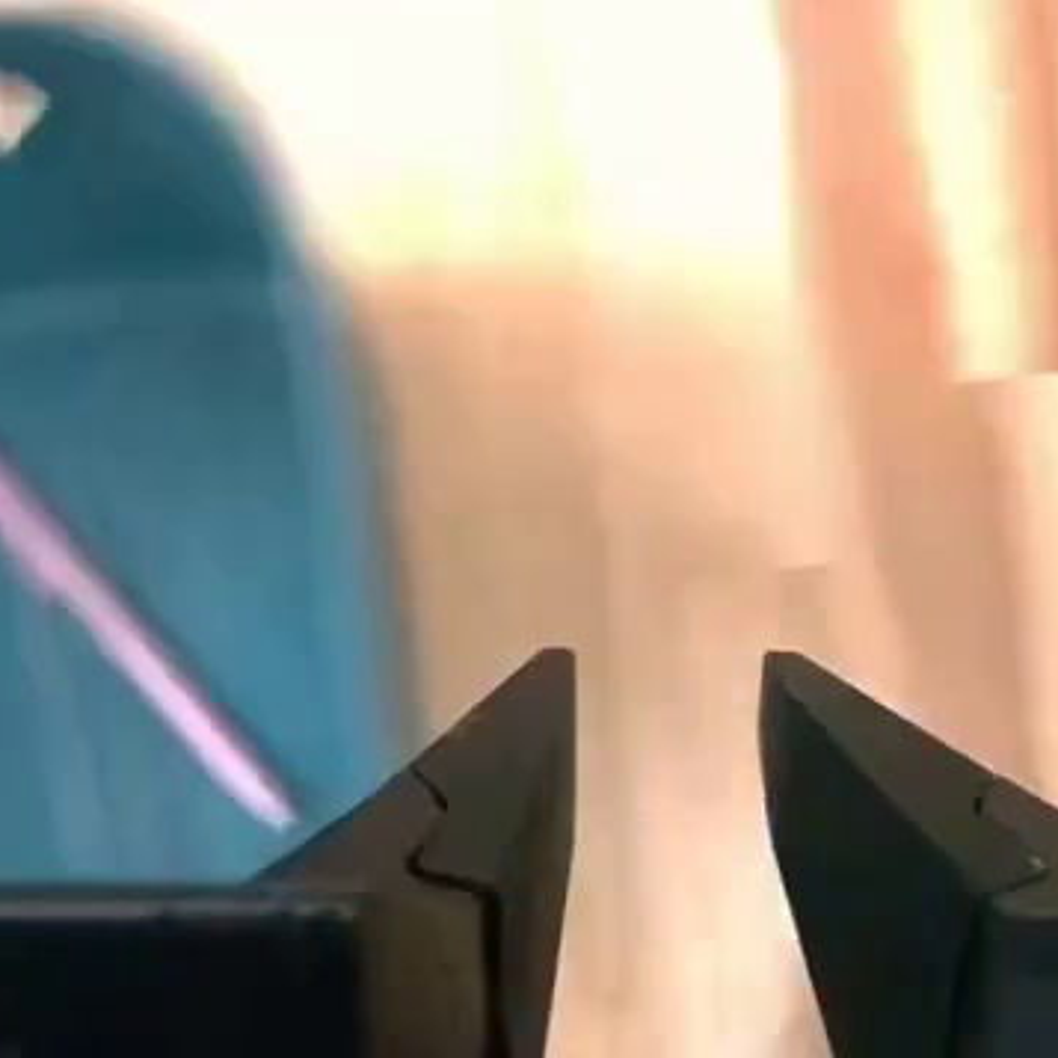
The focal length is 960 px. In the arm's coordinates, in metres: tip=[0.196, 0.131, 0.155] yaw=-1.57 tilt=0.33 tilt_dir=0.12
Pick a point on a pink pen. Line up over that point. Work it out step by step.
Pink pen: pixel (117, 632)
Spot straight below the gripper: (657, 585)
Gap right in the image ≈ -0.159 m
Gap up in the image ≈ -0.014 m
Image right, in the arm's axes = (cos(yaw), sin(yaw)) = (cos(-1.57), sin(-1.57)) = (0.001, -1.000)
Image up, in the arm's axes = (-sin(yaw), cos(yaw)) = (1.000, 0.001)
Move = gap right * image right + gap up * image up = -0.159 * (0.001, -1.000) + (-0.014) * (1.000, 0.001) = (-0.014, 0.159) m
Goal = tip + move = (0.196, 0.131) + (-0.014, 0.159) = (0.182, 0.290) m
Distance to move = sqrt((-0.014)^2 + 0.159^2) = 0.160 m
Lined up before the move (within 0.02 m)? 0.160 >= 0.02, so no
